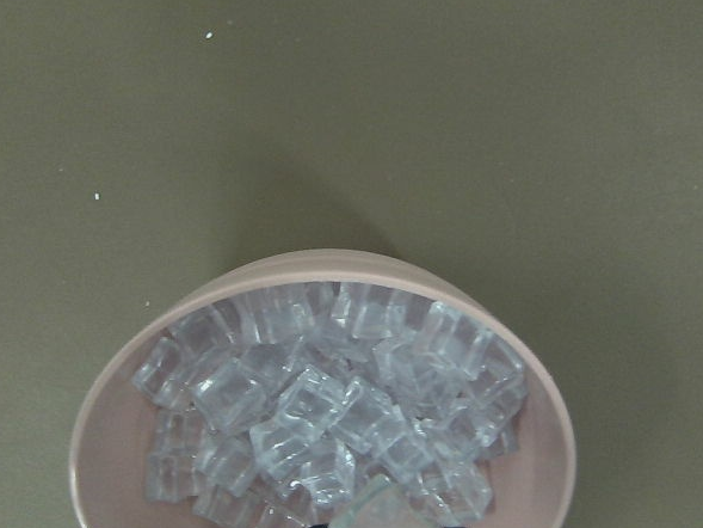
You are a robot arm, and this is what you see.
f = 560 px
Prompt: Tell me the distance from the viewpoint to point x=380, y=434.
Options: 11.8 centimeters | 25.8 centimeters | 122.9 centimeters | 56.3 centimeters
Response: 25.8 centimeters

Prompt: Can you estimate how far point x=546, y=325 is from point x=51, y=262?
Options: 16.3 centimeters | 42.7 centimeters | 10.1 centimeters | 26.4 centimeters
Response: 26.4 centimeters

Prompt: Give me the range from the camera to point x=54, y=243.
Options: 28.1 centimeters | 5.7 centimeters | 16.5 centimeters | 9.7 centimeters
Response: 28.1 centimeters

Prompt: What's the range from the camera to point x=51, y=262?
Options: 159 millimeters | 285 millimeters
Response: 285 millimeters

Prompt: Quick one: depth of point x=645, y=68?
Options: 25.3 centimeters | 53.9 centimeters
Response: 25.3 centimeters

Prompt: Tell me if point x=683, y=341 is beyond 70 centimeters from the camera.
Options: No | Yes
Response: No

